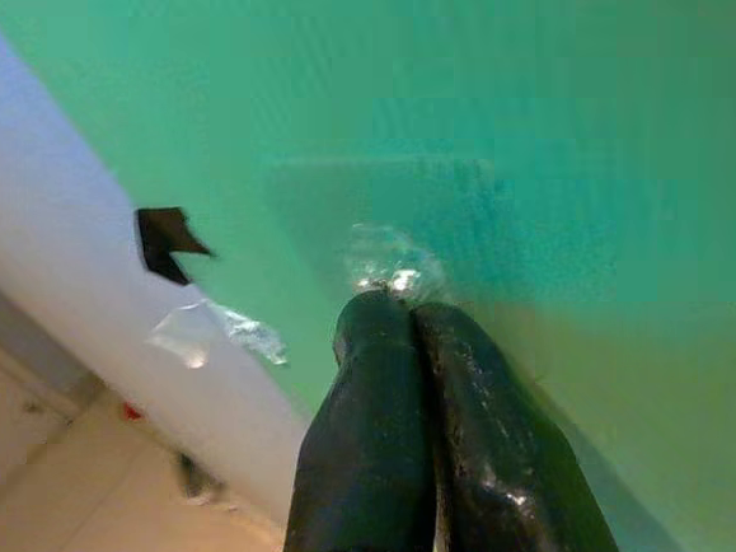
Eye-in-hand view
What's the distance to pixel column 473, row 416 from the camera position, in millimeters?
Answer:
approximately 67mm
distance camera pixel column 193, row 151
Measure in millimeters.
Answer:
approximately 114mm
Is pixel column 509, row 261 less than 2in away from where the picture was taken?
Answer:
no
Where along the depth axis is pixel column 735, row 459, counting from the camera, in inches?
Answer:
approximately 3.4in
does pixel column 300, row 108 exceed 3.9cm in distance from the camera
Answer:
yes
